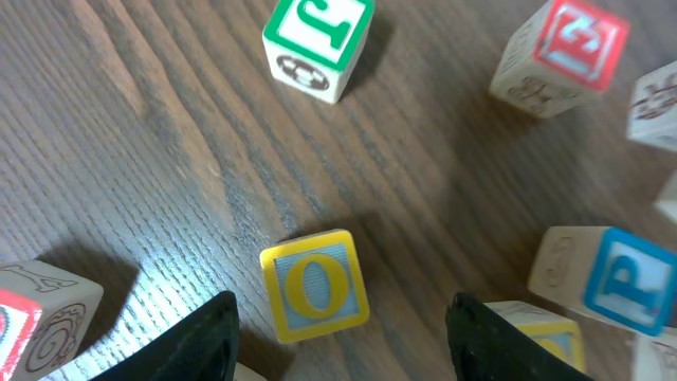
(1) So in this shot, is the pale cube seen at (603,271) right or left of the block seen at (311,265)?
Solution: right
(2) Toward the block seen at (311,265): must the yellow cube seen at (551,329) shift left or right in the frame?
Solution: left
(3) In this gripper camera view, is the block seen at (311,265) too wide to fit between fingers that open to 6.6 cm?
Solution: nope
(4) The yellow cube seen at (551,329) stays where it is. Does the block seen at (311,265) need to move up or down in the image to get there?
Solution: down
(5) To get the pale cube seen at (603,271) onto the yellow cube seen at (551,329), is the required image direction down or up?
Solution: down
